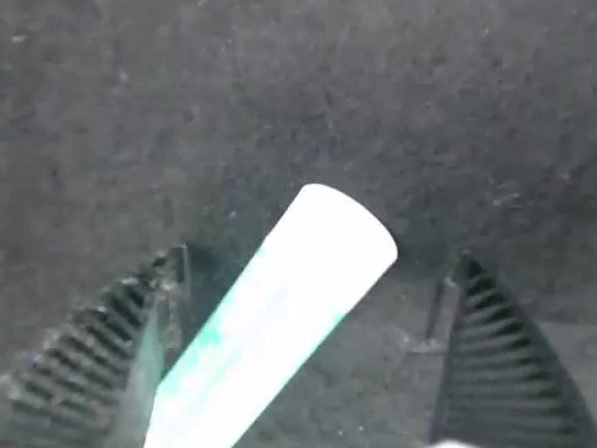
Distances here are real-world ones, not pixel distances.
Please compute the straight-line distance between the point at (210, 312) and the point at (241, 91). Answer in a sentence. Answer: The actual distance between the point at (210, 312) and the point at (241, 91) is close to 4.9 centimeters.
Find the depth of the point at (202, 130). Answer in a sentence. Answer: From where the picture was taken, the point at (202, 130) is about 11.9 centimeters away.
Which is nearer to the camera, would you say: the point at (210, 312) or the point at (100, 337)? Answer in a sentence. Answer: Checking the point at (210, 312) against the point at (100, 337), the one with less depth is the point at (100, 337).
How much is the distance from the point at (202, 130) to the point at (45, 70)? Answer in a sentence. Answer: The Euclidean distance from the point at (202, 130) to the point at (45, 70) measures 3.1 centimeters.
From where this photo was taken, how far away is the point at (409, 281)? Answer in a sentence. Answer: From the viewpoint of this photo, the point at (409, 281) is 13.8 centimeters away.
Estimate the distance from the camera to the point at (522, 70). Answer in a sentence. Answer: The z-distance from the camera to the point at (522, 70) is 11.5 centimeters.
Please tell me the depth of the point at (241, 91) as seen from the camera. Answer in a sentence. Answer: From where the picture was taken, the point at (241, 91) is about 11.5 centimeters away.
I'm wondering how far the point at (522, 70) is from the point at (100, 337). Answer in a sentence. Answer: The distance separating the point at (100, 337) and the point at (522, 70) is roughly 8.6 centimeters.
